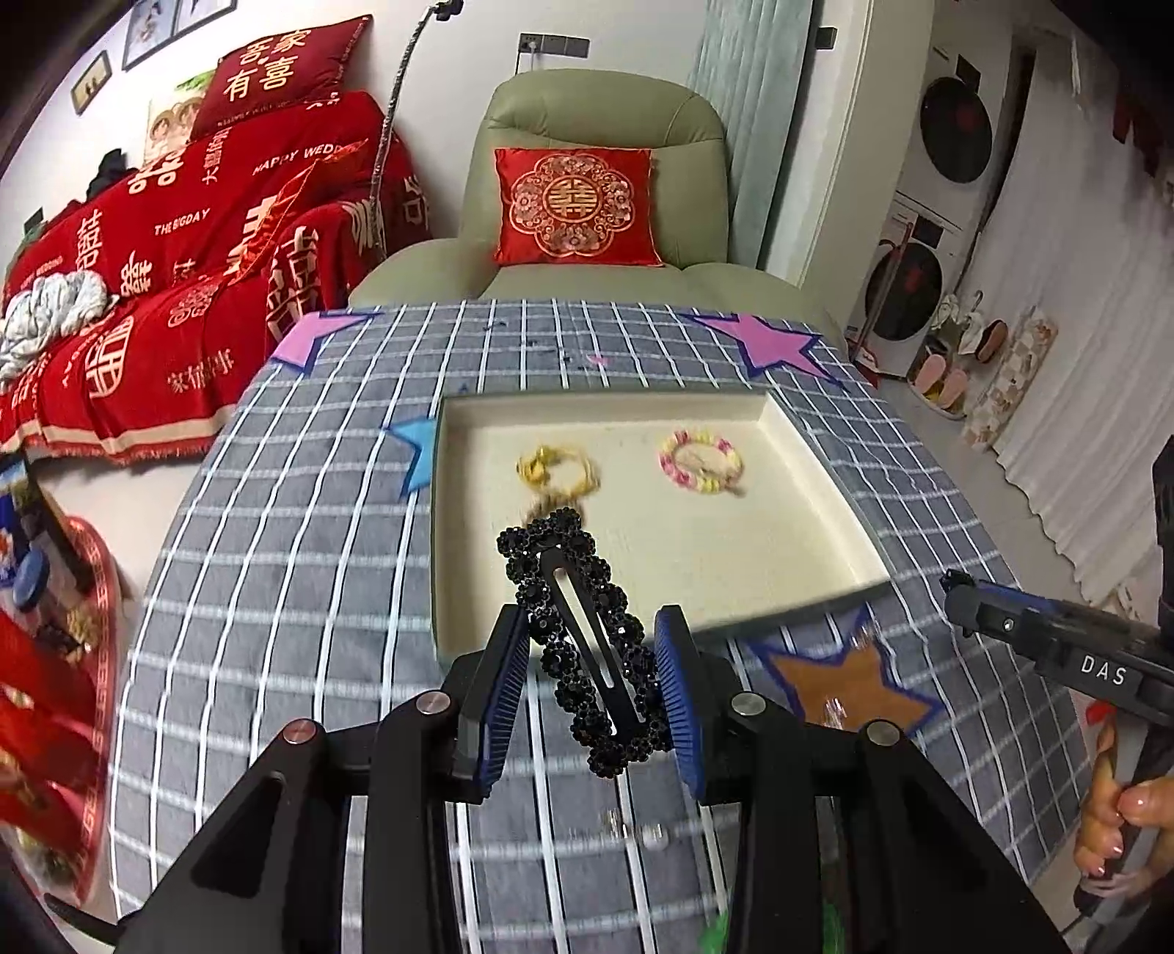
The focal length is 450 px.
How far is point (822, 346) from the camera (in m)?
0.584
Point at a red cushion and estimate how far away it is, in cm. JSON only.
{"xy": [580, 207], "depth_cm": 93.1}
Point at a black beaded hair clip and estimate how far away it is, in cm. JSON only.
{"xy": [621, 733], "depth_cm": 10.5}
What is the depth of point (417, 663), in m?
0.220
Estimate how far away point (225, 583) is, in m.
0.225
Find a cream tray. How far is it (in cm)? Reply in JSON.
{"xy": [772, 551], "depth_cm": 30.0}
